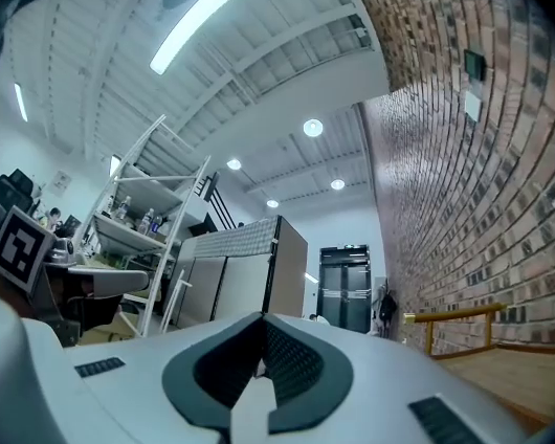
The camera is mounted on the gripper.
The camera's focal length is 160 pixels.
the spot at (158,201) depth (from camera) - 1.239 meters
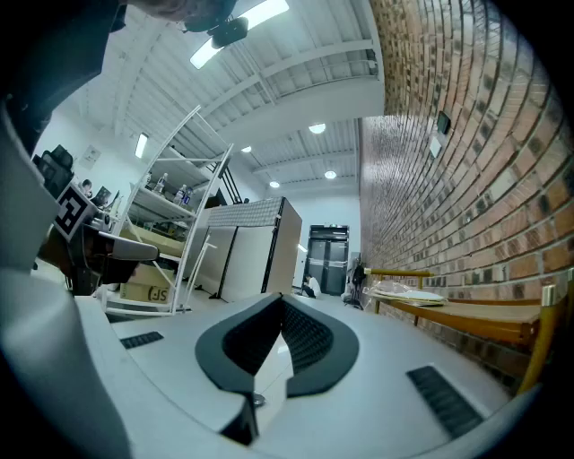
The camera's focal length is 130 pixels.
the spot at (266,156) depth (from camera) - 6.419 meters
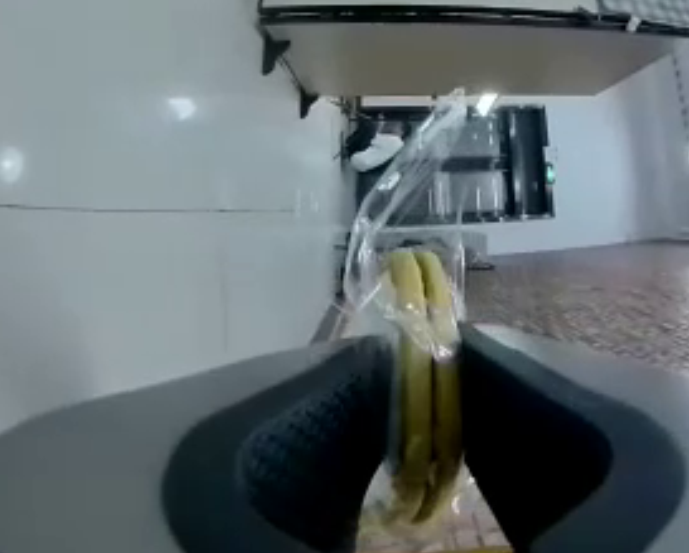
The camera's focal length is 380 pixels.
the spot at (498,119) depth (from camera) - 5.486 meters
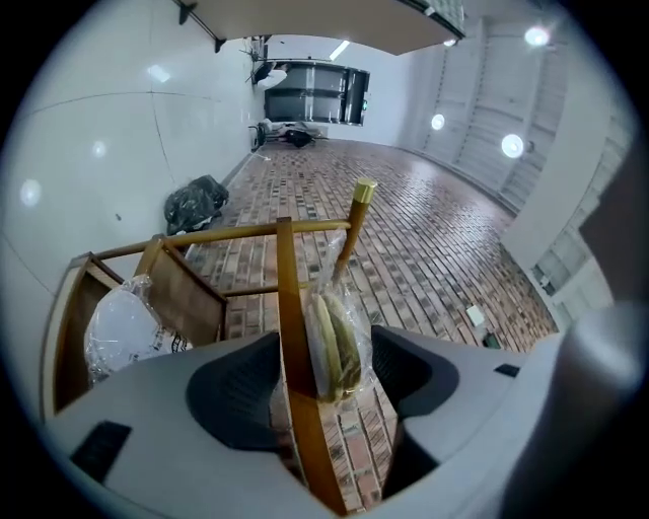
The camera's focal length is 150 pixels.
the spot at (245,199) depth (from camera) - 1.039 meters
